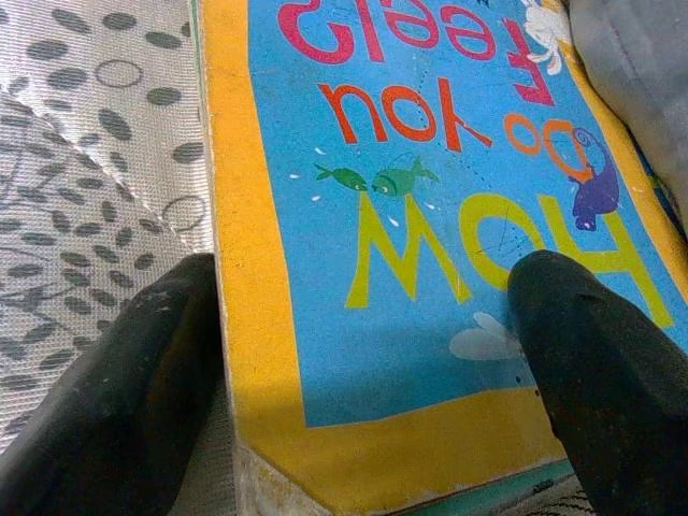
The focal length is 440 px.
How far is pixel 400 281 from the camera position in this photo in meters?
0.097

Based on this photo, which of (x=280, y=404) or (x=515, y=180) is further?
(x=515, y=180)

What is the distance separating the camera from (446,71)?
0.136 m

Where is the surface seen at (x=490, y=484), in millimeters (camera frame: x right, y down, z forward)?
(28, 45, 86)

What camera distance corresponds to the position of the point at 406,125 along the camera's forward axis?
0.389 ft

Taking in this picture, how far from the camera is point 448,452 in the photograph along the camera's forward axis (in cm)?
8.4

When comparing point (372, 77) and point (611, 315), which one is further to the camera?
point (372, 77)

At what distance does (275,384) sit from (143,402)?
0.022 metres

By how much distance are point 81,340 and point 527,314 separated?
8.8cm

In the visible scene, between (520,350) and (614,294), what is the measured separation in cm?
3.0

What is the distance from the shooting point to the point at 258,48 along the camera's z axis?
0.109m

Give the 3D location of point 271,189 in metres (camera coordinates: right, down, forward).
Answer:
(-0.016, -0.015, 0.094)

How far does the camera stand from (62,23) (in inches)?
4.16

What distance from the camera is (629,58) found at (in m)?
0.149

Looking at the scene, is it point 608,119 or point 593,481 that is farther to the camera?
point 608,119

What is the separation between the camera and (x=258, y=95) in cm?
10.3

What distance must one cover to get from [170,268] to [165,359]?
3.5 cm
